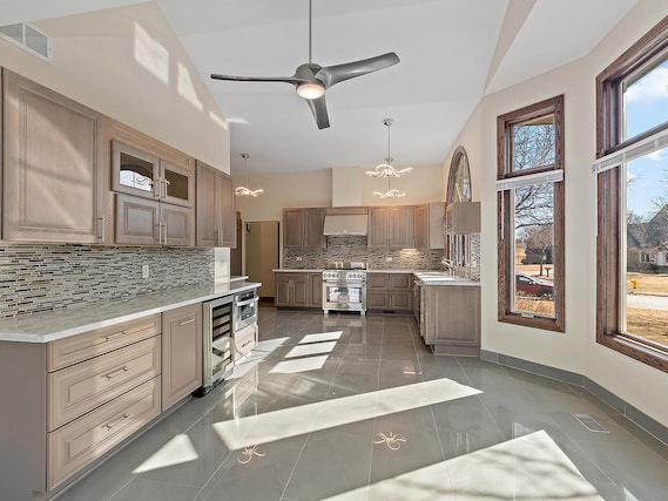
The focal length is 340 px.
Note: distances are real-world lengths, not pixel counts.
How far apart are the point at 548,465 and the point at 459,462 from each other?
1.70 feet

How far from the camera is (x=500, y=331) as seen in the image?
3.92 meters

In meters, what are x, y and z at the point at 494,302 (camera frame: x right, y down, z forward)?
(1.87, 0.60, 3.99)

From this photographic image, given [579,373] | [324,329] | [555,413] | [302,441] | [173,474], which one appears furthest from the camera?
[324,329]

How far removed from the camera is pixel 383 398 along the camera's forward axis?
2964 millimetres

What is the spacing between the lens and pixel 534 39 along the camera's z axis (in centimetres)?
296

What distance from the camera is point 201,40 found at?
3838 mm

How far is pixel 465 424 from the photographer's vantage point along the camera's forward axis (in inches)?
99.6

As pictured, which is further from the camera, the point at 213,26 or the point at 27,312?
the point at 213,26

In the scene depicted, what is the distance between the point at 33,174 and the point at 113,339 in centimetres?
101

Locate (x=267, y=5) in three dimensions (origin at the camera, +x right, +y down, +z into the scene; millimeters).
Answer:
(-687, -2506, 3443)

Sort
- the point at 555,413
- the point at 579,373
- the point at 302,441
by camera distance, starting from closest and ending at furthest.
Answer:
the point at 302,441
the point at 555,413
the point at 579,373

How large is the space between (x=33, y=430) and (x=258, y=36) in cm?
401

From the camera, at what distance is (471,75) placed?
160 inches

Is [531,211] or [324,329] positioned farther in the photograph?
[324,329]

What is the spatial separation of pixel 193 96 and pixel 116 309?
2.81 metres

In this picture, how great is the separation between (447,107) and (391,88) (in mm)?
851

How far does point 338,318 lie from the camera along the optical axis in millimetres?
6602

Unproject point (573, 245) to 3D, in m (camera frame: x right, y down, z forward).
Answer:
(2.30, -0.05, 3.32)

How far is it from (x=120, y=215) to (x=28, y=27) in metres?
1.28

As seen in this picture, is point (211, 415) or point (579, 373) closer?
point (211, 415)

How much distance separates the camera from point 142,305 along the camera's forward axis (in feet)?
8.07

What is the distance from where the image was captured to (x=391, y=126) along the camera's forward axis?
5.38 metres
